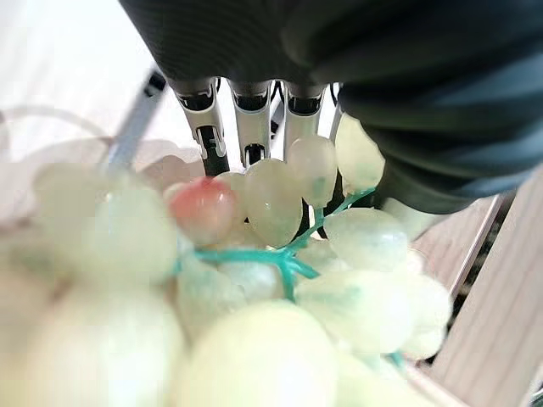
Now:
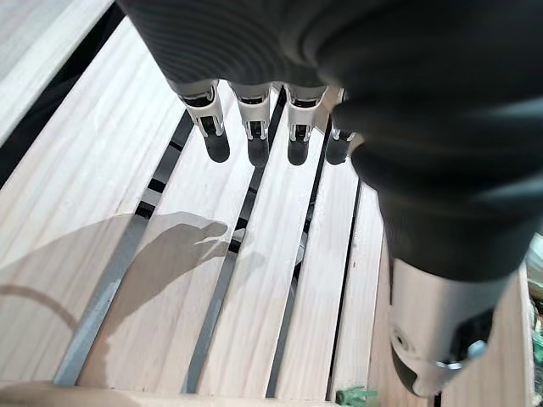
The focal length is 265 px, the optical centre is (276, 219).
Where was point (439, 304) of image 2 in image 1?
moved
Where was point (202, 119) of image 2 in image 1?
on the gripper
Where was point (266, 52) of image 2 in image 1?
on the gripper
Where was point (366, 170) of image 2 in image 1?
on the gripper
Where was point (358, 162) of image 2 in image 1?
on the gripper
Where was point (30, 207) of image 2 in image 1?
[22, 40]
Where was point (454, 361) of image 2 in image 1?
moved
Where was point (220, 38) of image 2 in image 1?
on the gripper
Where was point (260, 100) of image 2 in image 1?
on the gripper
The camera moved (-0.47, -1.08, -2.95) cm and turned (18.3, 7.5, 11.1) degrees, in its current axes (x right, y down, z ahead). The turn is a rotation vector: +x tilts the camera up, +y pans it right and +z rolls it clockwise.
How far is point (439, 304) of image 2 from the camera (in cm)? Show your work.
In image 1: it moved, so can't triangulate
Depth ≈ 6.4 cm
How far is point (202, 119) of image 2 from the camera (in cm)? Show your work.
In image 1: it moves with the camera, so can't triangulate
Depth ≈ 13.7 cm
